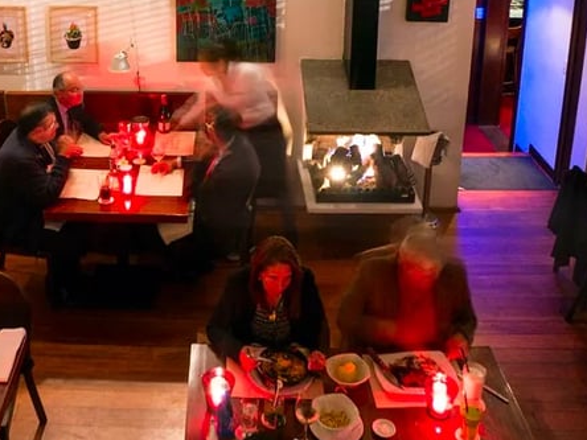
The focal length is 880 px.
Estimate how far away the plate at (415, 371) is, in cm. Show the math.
Opposite edges: (376, 376), (457, 375)
Real span ≈ 33.2 cm
Span in pixels = √((457 - 376)² + (376 - 375)²) = 81 px
Distance = focal length × real span / span in pixels = 880 × 33.2 / 81 = 360.7 cm
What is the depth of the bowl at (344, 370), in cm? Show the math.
Opposite edges: (325, 370), (369, 370)
Real span ≈ 17.9 cm
Span in pixels = 369 - 325 = 44 px
Distance = focal length × real span / span in pixels = 880 × 17.9 / 44 = 358.0 cm
